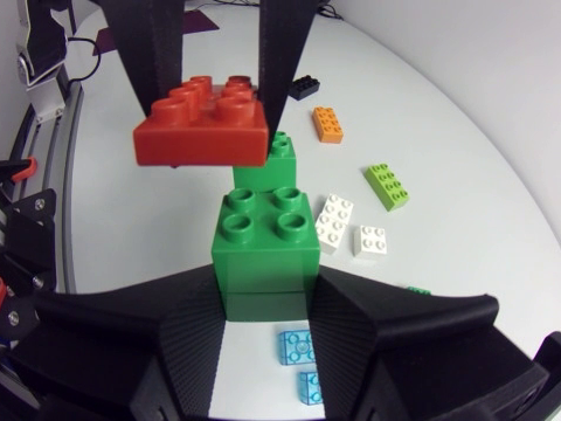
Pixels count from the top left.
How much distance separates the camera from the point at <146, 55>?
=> ~2.5 in
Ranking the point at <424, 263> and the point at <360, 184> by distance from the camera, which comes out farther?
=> the point at <360, 184>
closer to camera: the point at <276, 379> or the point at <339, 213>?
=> the point at <276, 379>
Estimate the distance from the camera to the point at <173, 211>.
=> ~10.9 in
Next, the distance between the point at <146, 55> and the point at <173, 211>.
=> ~9.1 in
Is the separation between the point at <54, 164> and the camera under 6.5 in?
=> no
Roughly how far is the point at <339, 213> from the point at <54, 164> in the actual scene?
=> ~13.7 in
